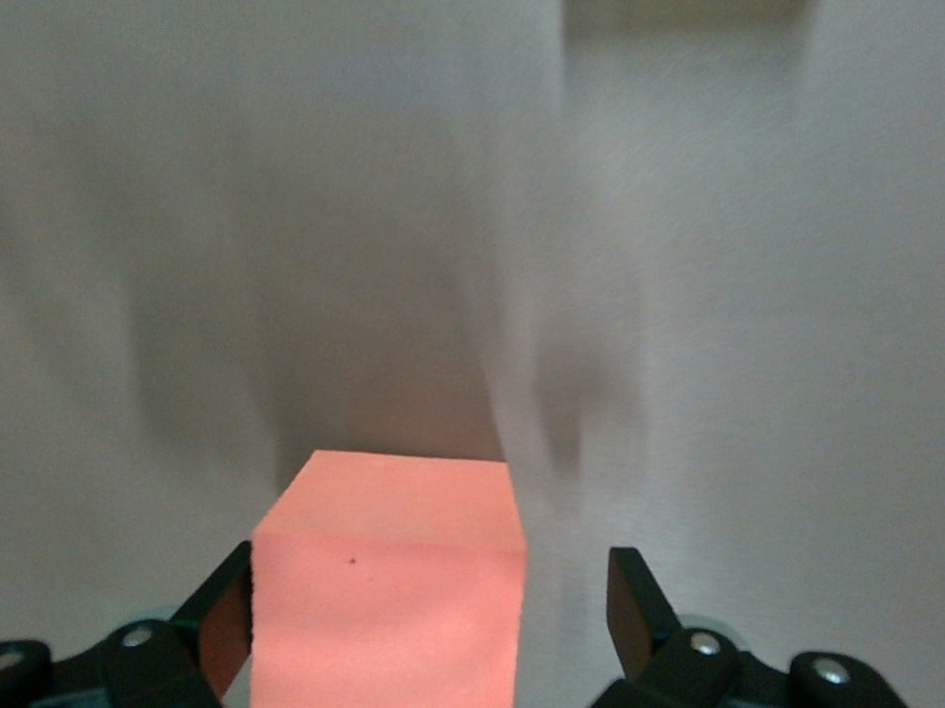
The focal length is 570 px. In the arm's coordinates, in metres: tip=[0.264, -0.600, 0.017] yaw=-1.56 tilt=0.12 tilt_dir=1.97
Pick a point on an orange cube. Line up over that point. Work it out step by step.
Orange cube: at (392, 583)
Going straight down, the gripper lands at: (441, 576)
Error right in the picture ≈ -0.004 m
Error up in the picture ≈ 0.019 m
Picture right, in the arm's axes = (cos(yaw), sin(yaw)) = (cos(-1.56), sin(-1.56)) = (0.011, -1.000)
Picture up, in the arm's axes = (-sin(yaw), cos(yaw)) = (1.000, 0.011)
Move = error right × picture right + error up × picture up = -0.004 × (0.011, -1.000) + 0.019 × (1.000, 0.011) = (0.019, 0.004) m
Goal = tip + move = (0.264, -0.600) + (0.019, 0.004) = (0.283, -0.596) m
Distance to move = √(0.019² + 0.004²) = 0.019 m
Already lined up (within 0.02 m)? 0.019 < 0.02, so yes
